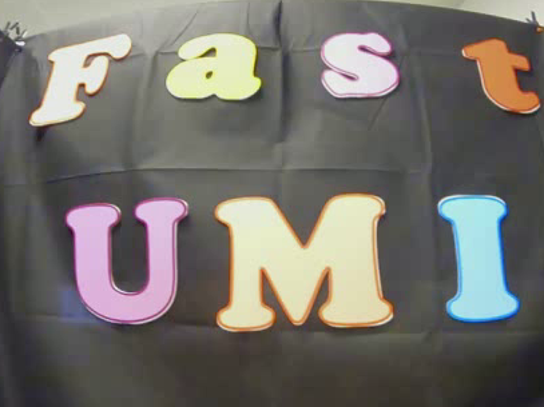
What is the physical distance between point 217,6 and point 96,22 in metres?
0.367

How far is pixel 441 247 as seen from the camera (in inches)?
34.95

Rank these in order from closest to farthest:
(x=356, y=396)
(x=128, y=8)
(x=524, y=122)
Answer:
(x=356, y=396) < (x=524, y=122) < (x=128, y=8)

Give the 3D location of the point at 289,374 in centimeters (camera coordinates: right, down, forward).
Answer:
(3.8, 38.4, 82.2)

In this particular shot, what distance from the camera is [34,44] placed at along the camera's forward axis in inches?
46.24

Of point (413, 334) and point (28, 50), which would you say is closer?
point (413, 334)

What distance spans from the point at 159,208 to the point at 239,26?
25.16 inches

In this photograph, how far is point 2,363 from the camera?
32.97 inches

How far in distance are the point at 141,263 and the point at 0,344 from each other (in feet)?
1.393

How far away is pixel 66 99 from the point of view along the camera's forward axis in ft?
3.533

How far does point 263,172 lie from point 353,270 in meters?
0.312

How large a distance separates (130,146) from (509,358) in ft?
3.343

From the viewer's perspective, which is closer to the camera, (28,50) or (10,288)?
(10,288)

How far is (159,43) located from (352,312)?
95.1cm

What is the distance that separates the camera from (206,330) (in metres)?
0.866

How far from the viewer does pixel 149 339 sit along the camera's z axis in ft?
2.839

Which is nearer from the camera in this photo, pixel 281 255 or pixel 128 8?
pixel 281 255

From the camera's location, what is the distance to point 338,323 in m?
0.851

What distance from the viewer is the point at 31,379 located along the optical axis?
828 mm

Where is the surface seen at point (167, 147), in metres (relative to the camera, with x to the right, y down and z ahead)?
(-0.239, -0.160, 1.024)

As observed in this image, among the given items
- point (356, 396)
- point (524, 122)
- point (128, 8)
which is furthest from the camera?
point (128, 8)

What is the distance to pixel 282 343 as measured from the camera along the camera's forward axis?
2.771 ft

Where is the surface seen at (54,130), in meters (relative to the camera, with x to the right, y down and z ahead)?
(-0.552, -0.253, 1.050)
